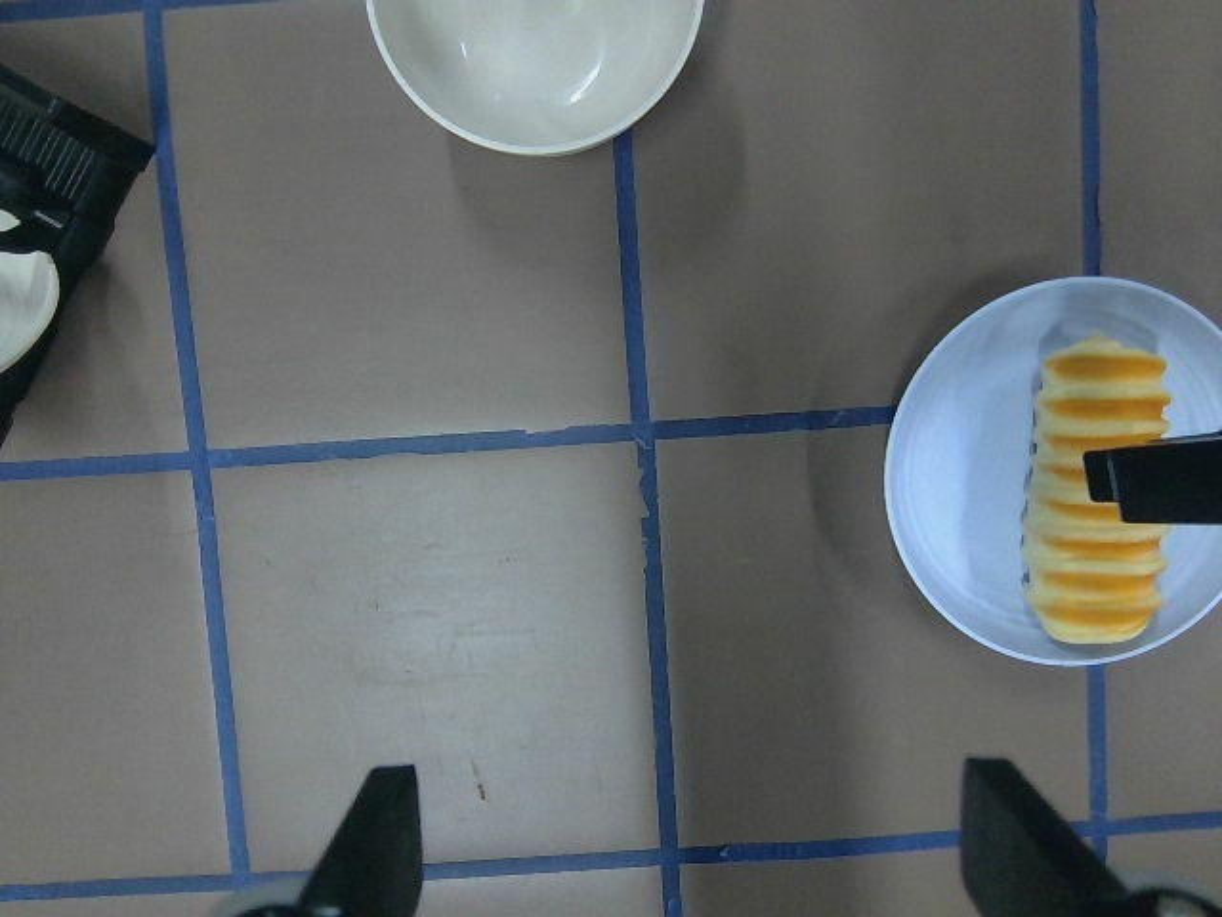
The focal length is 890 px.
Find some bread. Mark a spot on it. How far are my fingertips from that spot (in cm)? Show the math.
Where the fingertips would meet: pixel (684, 779), depth: about 16.0 cm
Bread: pixel (1096, 564), depth: about 44.1 cm
Forward = object depth - fingertip depth = 44.1 - 16.0 = 28.1 cm
Right of the fingertips: about 22.7 cm
Down from the fingertips: about -0.6 cm
Distance = sqrt(forward^2 + right^2 + down^2) = sqrt(28.1^2 + 22.7^2 + (-0.6)^2) = 36.1 cm
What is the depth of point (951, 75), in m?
0.463
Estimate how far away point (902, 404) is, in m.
0.448
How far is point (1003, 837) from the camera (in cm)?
12.9
